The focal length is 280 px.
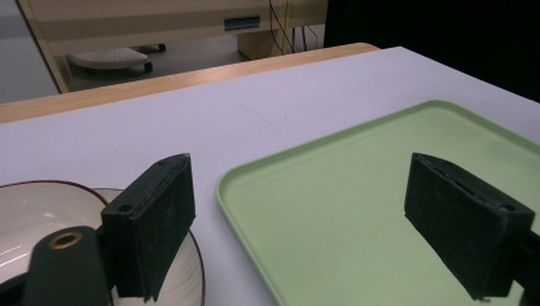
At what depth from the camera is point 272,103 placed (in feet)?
1.301

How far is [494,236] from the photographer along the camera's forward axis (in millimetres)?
64

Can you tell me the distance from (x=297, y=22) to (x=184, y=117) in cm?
144.1

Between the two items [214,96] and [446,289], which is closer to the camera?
[446,289]

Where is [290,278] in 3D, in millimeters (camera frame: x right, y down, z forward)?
(15, 91, 203)

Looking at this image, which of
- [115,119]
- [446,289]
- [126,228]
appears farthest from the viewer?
[115,119]

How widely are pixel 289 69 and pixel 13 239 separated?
1.392 ft

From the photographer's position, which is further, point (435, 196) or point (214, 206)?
point (214, 206)

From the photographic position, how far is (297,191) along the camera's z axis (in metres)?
0.270

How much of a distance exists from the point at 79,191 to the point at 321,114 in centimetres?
29.4

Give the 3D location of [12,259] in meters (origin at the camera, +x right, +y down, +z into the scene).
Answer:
(-0.147, 0.061, 0.160)

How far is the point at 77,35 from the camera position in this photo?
44.65 inches

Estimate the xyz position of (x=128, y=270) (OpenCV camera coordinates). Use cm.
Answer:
(-3.4, 2.8, 6.6)

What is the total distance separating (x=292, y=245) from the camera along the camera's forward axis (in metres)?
0.224

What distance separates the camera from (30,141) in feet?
0.975

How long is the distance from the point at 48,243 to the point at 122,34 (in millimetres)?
1419

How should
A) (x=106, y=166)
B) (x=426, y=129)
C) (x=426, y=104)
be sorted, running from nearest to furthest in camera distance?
(x=106, y=166), (x=426, y=129), (x=426, y=104)

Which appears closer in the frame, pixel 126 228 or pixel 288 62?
pixel 126 228

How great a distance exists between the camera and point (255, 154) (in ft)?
1.014

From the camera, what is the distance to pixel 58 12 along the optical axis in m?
1.057

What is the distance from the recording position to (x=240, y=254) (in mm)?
217

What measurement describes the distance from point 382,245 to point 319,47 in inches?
72.90

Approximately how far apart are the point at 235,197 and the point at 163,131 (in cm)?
13.3
